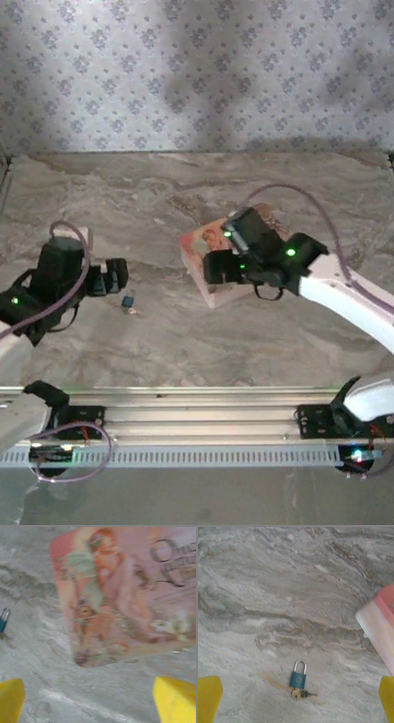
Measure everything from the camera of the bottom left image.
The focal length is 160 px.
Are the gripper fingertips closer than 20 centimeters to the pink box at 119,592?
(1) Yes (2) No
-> (1)
